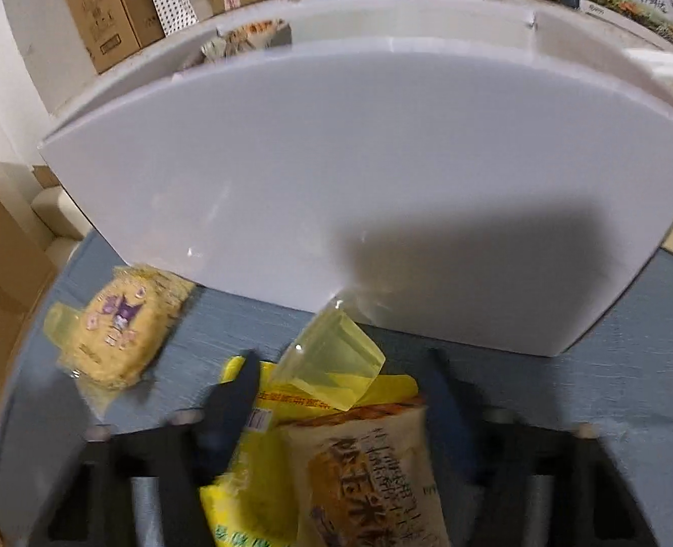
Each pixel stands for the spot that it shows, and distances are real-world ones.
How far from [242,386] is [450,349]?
9.0 centimetres

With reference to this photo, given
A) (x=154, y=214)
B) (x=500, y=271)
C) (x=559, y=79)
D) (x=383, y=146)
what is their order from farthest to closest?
(x=154, y=214) → (x=500, y=271) → (x=383, y=146) → (x=559, y=79)

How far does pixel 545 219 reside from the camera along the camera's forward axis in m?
0.063

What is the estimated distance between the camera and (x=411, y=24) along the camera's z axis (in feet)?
0.574

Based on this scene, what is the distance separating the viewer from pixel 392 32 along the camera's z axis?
0.609 ft

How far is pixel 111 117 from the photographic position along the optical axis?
0.247ft

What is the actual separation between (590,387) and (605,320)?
40 mm

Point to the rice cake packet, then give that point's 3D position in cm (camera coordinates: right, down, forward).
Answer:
(371, 492), at (1.1, 6.9, 8.0)

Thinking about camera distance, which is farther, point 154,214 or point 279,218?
point 154,214

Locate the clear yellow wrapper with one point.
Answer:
[335,361]

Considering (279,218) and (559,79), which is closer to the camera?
(559,79)

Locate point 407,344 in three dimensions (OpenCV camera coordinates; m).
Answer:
(0.032, 0.032, 0.135)

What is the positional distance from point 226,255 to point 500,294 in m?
0.110

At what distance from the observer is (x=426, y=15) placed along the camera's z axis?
0.542 ft

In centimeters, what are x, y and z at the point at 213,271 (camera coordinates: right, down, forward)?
(-6.2, -0.1, 14.8)

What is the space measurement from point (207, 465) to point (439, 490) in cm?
8.7

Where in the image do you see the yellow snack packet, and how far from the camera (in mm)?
(249,497), 83 mm

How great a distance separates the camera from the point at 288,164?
76 mm

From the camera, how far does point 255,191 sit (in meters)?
0.089

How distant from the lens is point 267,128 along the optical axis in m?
0.068
